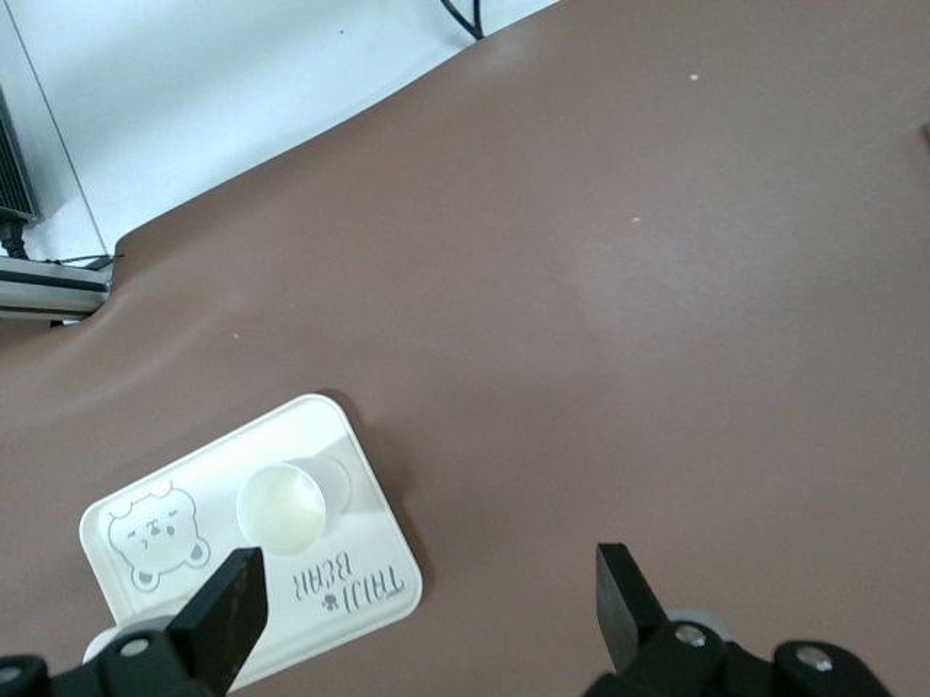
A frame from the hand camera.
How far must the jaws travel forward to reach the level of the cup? 33.0 cm.
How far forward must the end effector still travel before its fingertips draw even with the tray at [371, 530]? 33.8 cm.
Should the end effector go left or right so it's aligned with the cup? Left.
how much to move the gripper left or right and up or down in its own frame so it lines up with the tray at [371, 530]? Left by 7.5 cm; down by 14.6 cm.
